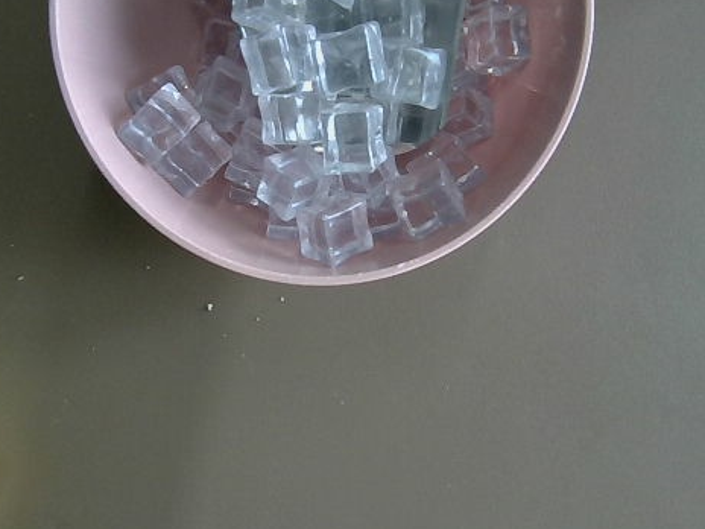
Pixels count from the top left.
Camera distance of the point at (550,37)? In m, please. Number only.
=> 0.285
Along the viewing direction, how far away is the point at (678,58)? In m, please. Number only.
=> 0.359
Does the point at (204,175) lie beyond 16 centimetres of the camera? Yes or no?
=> yes
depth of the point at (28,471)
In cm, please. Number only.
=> 36.5
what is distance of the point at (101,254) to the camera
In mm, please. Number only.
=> 357
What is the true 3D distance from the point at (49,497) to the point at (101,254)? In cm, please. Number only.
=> 13.3
